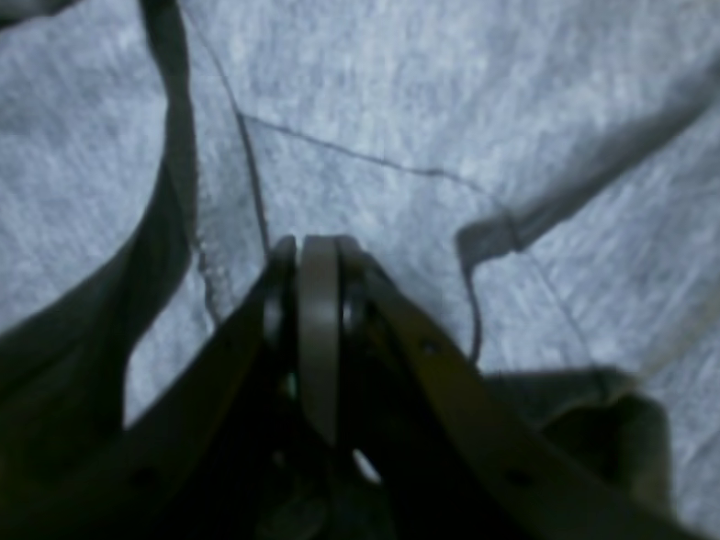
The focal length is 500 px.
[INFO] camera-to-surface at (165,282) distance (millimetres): 116
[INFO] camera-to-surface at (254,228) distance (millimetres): 117
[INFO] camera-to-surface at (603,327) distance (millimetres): 108
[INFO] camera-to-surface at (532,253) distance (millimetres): 110
